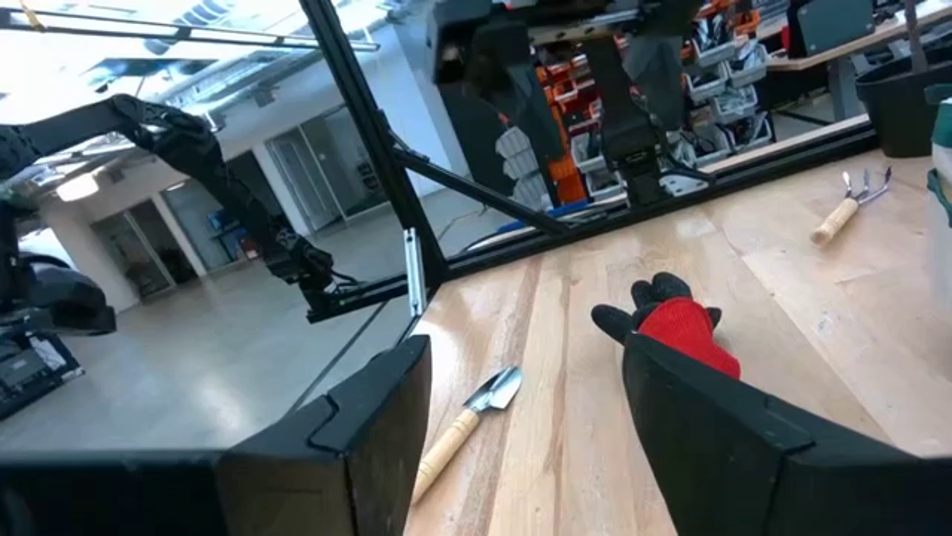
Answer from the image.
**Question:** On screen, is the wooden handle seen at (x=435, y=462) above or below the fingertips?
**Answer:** In the picture, the wooden handle seen at (x=435, y=462) is below the fingertips.

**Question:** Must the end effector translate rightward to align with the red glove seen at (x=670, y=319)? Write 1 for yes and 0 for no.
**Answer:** 1

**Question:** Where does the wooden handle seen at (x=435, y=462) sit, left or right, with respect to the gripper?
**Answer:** Looks like left.

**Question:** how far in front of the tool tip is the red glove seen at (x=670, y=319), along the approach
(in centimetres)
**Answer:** I'd say 21.0 centimetres.

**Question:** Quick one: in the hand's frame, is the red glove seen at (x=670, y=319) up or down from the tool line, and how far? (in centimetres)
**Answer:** Move the gripper 9.6 centimetres down.

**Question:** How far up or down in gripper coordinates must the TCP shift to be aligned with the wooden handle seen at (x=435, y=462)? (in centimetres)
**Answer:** It's 21.9 centimetres down in the gripper's frame.

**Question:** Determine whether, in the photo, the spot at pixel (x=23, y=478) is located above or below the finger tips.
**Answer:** In the photo, the spot at pixel (x=23, y=478) is below the finger tips.

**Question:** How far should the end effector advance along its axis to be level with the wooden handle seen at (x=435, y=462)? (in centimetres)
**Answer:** 20.4 centimetres from the fingertips.

